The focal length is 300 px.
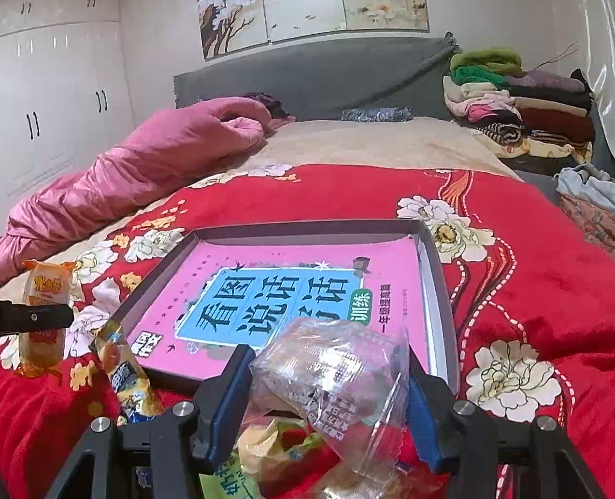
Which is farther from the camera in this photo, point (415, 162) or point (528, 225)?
point (415, 162)

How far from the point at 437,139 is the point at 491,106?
0.660 metres

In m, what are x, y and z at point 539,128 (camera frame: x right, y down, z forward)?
(1.220, -0.691, 1.133)

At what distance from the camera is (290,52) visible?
183.3 centimetres

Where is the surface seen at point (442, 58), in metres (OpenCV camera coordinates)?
(0.868, -1.303, 1.532)

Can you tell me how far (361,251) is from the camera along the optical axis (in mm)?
329

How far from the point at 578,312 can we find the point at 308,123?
178.9 centimetres

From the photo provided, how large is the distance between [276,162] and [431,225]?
1.928ft

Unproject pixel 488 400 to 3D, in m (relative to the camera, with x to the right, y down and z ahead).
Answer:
(0.118, 0.097, 0.150)

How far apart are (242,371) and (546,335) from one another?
23.0 cm

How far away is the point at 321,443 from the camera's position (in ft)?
0.476

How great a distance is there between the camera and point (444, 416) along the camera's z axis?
6.5 centimetres

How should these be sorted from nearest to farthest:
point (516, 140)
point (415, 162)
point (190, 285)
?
point (190, 285) < point (415, 162) < point (516, 140)

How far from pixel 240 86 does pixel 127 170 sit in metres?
1.643

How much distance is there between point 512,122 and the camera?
46.09 inches

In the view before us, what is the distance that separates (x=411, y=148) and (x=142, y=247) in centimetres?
78.9

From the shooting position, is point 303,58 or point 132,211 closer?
point 132,211

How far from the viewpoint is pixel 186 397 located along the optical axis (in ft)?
0.602

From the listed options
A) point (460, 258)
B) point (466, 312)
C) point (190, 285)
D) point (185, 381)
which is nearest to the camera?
point (185, 381)

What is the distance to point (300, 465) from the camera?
0.444ft

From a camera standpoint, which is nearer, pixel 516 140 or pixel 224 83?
pixel 516 140

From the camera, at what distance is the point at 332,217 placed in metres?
0.430

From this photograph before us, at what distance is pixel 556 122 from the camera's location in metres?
1.066
